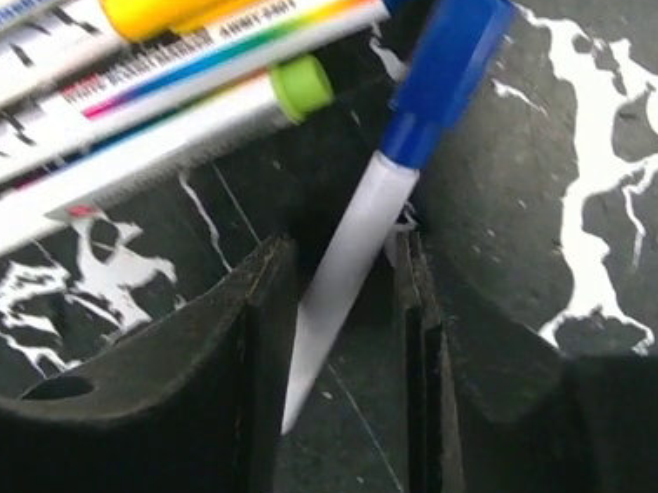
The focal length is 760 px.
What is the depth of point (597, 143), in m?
0.142
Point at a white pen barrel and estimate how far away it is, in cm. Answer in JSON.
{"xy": [382, 194], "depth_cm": 13.6}
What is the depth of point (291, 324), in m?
0.142
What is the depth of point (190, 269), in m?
0.154
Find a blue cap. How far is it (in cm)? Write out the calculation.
Pixel: (474, 11)
Opposite edges: (412, 58), (474, 90)
Span in pixels = √((474 − 412)² + (90 − 58)²) = 70 px
Actual span ≈ 1.2 cm
Depth = focal length × actual span / span in pixels = 760 × 1.2 / 70 = 13.0 cm
